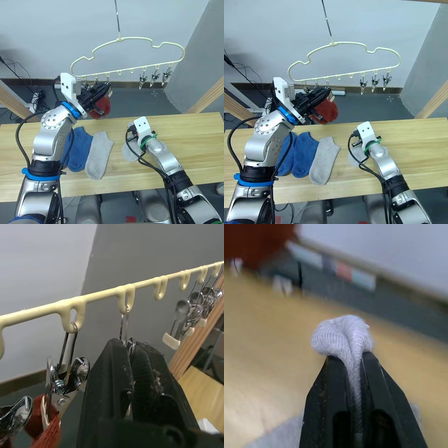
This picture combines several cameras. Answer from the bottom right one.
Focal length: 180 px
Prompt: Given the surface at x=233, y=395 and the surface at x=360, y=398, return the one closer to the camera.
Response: The surface at x=360, y=398

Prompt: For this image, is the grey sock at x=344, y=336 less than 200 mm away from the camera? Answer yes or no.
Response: Yes

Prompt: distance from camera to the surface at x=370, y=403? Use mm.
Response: 64 mm

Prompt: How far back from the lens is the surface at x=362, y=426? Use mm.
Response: 67 mm

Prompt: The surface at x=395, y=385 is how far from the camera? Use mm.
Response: 72 mm

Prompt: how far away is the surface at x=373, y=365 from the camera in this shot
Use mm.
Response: 77 mm

